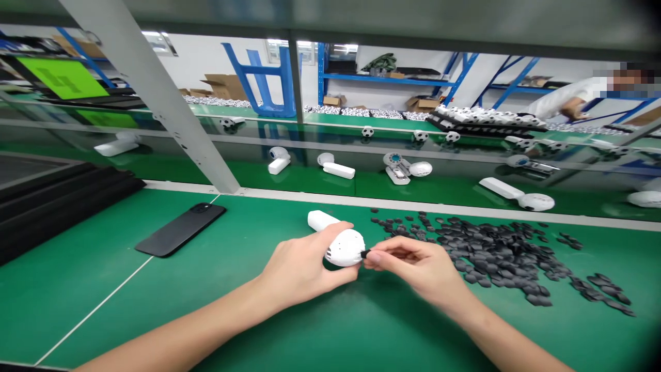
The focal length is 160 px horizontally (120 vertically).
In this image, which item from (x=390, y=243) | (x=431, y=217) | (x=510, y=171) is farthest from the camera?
(x=510, y=171)

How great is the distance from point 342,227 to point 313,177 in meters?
0.373

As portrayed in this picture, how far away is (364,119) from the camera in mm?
2029

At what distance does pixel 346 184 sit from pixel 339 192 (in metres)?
0.051

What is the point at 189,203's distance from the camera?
0.385 meters

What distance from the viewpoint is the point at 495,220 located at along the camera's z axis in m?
0.414

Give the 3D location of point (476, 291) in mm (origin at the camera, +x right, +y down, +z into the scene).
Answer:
(246, 240, 279)

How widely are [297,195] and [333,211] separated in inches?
4.24

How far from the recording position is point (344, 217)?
387 millimetres

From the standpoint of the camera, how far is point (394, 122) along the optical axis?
6.534 feet

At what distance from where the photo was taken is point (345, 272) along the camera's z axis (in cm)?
20.9

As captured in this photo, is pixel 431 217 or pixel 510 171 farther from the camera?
pixel 510 171

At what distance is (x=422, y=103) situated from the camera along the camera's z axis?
2.276 metres

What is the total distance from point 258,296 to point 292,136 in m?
1.226

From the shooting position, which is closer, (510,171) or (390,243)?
(390,243)

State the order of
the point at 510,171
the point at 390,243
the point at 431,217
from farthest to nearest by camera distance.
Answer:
the point at 510,171 > the point at 431,217 > the point at 390,243

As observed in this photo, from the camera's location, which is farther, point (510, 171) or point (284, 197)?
point (510, 171)

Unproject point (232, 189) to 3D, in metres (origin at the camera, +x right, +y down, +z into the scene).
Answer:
(-0.276, 0.007, 0.433)

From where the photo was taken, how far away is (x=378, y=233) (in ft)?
1.173

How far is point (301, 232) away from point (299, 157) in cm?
112.7

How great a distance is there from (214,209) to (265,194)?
118mm

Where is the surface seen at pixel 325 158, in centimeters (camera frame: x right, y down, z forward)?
(-3.1, -13.0, 54.9)

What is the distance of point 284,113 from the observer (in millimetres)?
1044
